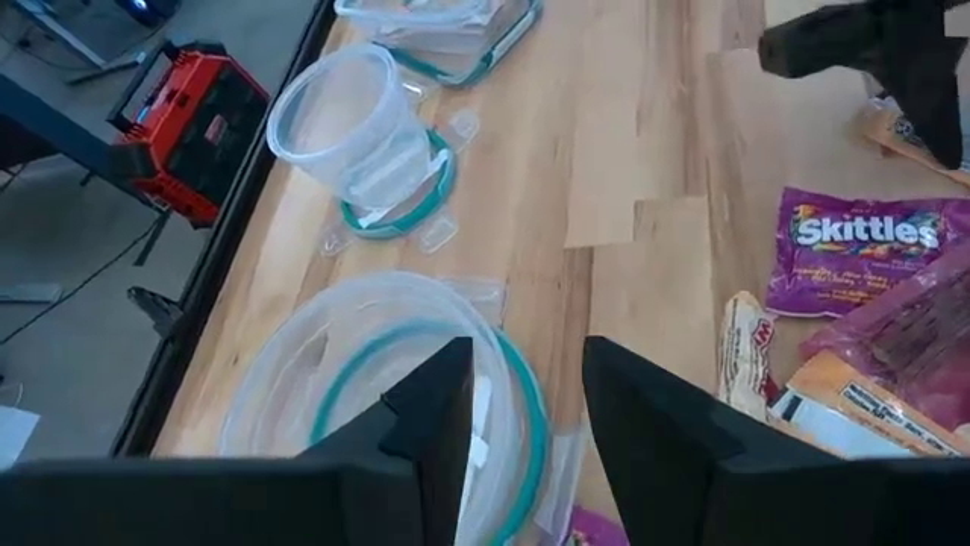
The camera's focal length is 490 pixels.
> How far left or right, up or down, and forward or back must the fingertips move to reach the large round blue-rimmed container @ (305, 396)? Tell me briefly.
Move 0.145 m left, 0.150 m down and 0.209 m forward.
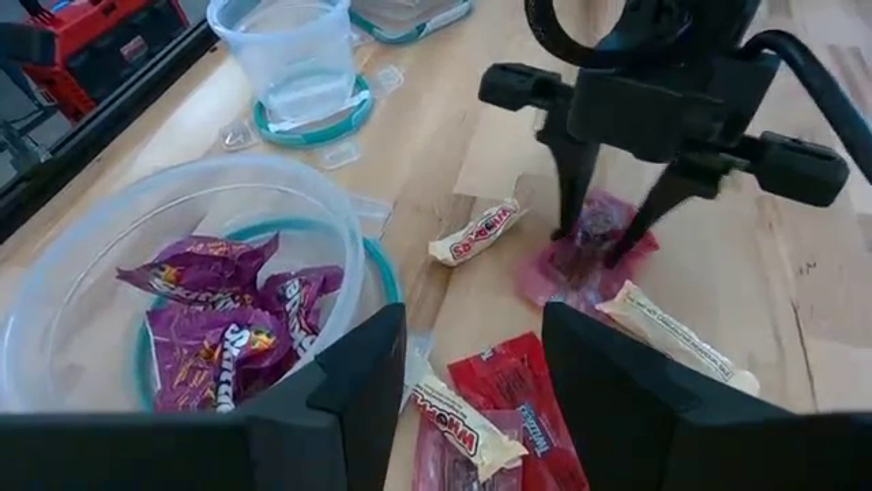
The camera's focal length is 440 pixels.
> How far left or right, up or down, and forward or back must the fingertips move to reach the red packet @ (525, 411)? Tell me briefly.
Move 0.036 m right, 0.108 m down and 0.096 m forward.
